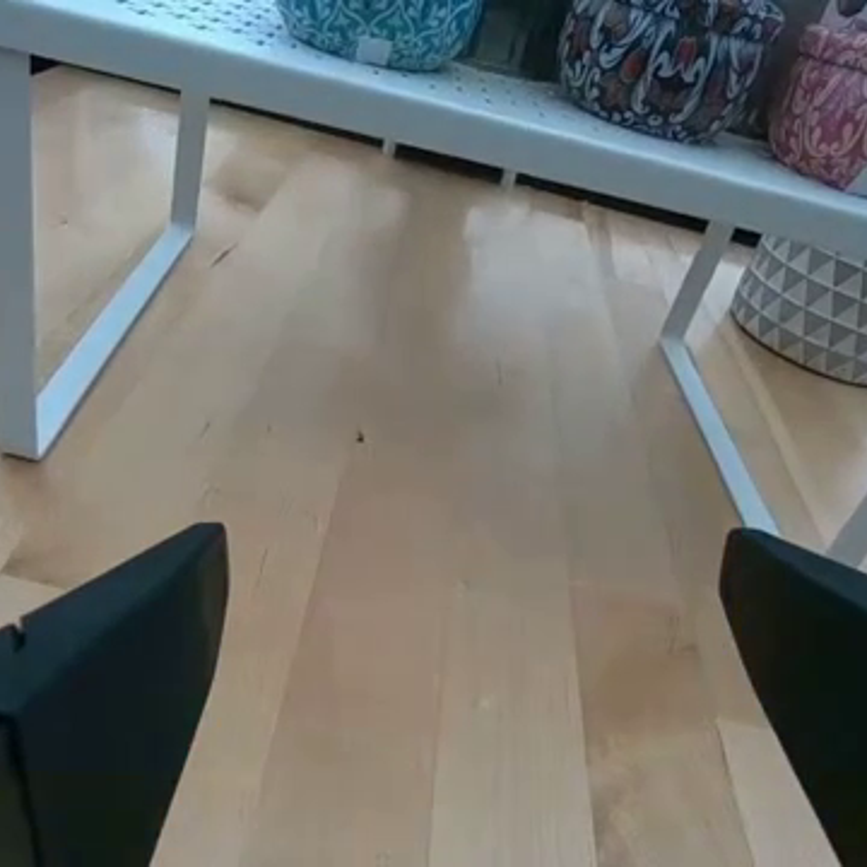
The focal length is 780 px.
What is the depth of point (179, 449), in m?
0.308
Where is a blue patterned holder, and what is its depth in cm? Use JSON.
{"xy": [417, 39], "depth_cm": 21.3}
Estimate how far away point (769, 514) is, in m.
0.361
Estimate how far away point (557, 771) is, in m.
0.232
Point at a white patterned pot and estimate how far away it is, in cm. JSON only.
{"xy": [851, 314], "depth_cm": 48.1}
